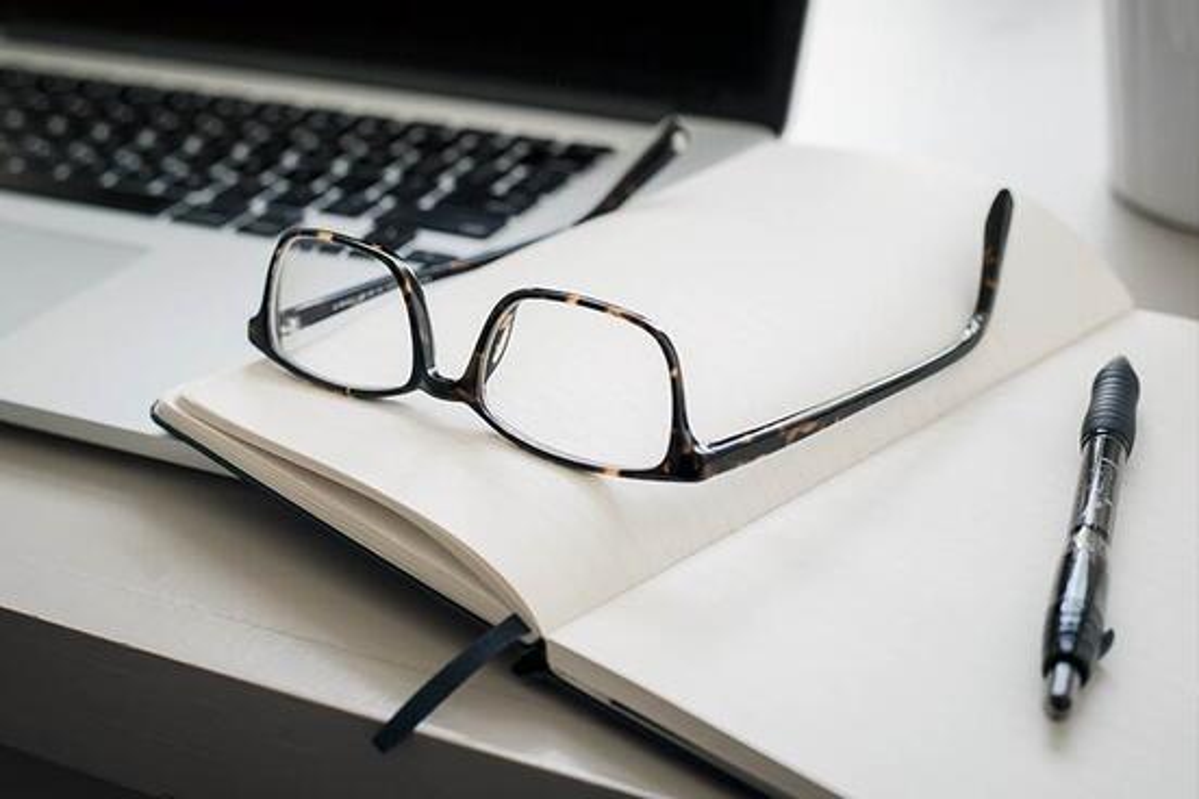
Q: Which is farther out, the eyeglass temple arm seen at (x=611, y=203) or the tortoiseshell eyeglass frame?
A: The eyeglass temple arm
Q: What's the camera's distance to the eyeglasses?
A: 54.0 centimetres
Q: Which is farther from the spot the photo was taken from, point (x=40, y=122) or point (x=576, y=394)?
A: Point (x=40, y=122)
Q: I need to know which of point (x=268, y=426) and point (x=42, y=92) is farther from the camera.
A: Point (x=42, y=92)
